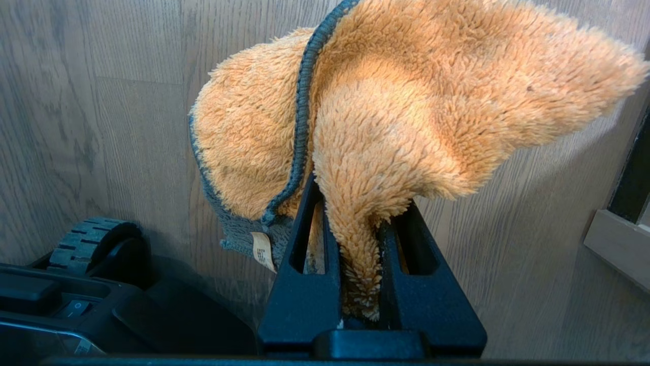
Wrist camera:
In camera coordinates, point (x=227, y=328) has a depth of 20.0 in.
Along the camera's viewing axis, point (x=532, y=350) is 21.3 in out.
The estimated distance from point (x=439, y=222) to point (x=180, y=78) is 16.5 in.
